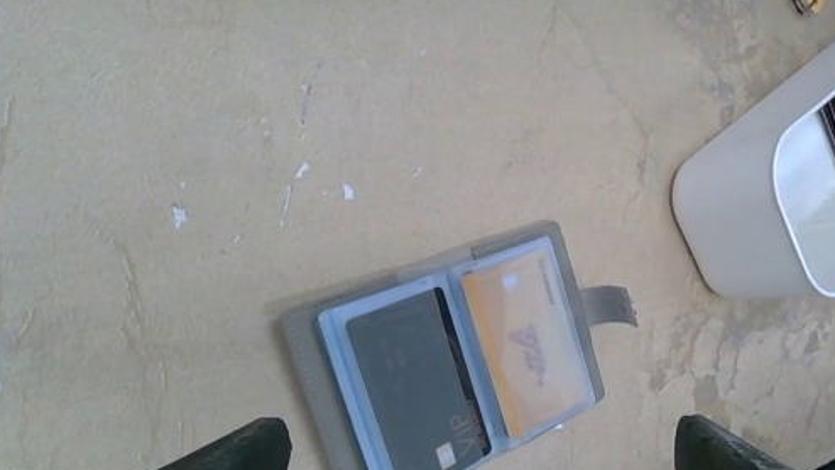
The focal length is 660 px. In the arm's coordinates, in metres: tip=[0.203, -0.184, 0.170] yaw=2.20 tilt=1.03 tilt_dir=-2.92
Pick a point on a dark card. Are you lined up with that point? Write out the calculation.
Dark card: at (408, 352)
Going straight down, the gripper lands at: (289, 401)
Error right in the picture ≈ 0.048 m
Error up in the picture ≈ 0.022 m
Picture right, in the arm's axes = (cos(yaw), sin(yaw)) = (cos(2.20), sin(2.20)) = (-0.589, 0.808)
Picture up, in the arm's axes = (-sin(yaw), cos(yaw)) = (-0.808, -0.589)
Move = error right * picture right + error up * picture up = 0.048 * (-0.589, 0.808) + 0.022 * (-0.808, -0.589) = (-0.046, 0.026) m
Target = tip + move = (0.203, -0.184) + (-0.046, 0.026) = (0.157, -0.158) m
Distance to move = sqrt((-0.046)^2 + 0.026^2) = 0.053 m
Lined up (within 0.02 m)? 0.053 >= 0.02, so no
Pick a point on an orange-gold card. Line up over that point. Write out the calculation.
Orange-gold card: at (516, 301)
Going straight down, the gripper lands at: (289, 401)
Error right in the picture ≈ 0.108 m
Error up in the picture ≈ 0.048 m
Picture right, in the arm's axes = (cos(yaw), sin(yaw)) = (cos(2.20), sin(2.20)) = (-0.589, 0.808)
Picture up, in the arm's axes = (-sin(yaw), cos(yaw)) = (-0.808, -0.589)
Move = error right * picture right + error up * picture up = 0.108 * (-0.589, 0.808) + 0.048 * (-0.808, -0.589) = (-0.102, 0.059) m
Target = tip + move = (0.203, -0.184) + (-0.102, 0.059) = (0.101, -0.125) m
Distance to move = sqrt((-0.102)^2 + 0.059^2) = 0.118 m
Lined up to begin with (within 0.02 m)? 0.118 >= 0.02, so no
